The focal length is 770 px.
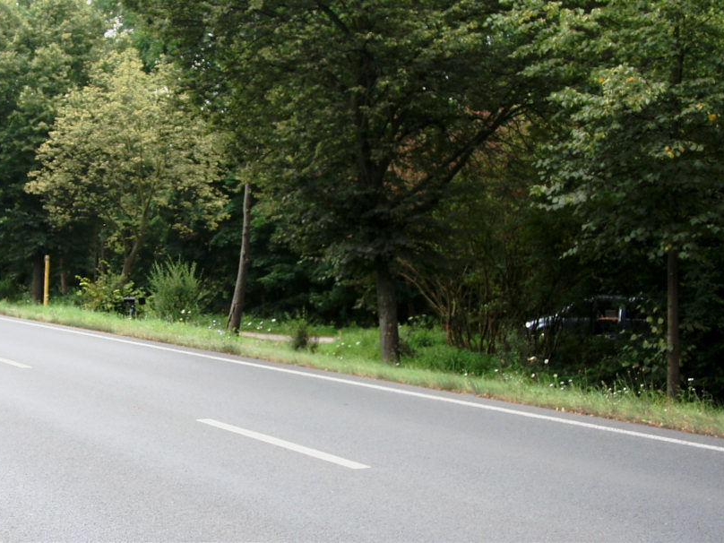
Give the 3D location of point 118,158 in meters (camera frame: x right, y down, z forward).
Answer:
(-10.06, -4.69, 32.04)

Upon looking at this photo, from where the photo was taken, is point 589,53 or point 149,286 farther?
point 149,286

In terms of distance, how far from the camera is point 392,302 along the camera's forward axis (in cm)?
1795

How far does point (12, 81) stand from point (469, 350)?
1061 inches

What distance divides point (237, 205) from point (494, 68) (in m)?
26.7

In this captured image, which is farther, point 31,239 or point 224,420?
point 31,239

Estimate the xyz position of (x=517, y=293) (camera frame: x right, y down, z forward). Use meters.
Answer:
(3.96, 0.56, 19.69)

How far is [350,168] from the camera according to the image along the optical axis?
1677 centimetres

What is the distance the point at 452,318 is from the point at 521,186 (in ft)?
16.9

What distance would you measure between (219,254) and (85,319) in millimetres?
20616

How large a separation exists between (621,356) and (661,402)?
18.4 ft

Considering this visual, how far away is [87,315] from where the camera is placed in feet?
76.3

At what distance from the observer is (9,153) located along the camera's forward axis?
1386 inches

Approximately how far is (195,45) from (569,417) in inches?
463

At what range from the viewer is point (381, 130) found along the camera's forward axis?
17327mm

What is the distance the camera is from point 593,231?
474 inches

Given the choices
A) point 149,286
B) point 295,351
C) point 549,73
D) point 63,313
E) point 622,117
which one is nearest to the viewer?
point 622,117

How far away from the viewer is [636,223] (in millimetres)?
10612

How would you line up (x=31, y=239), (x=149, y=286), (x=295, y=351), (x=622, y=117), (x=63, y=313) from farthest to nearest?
1. (x=149, y=286)
2. (x=31, y=239)
3. (x=63, y=313)
4. (x=295, y=351)
5. (x=622, y=117)

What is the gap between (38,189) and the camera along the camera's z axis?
33.0 meters

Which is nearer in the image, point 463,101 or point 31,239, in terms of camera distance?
point 463,101

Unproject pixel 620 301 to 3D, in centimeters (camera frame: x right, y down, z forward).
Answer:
(546, 63, 1632)

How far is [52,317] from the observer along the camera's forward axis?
77.8 feet
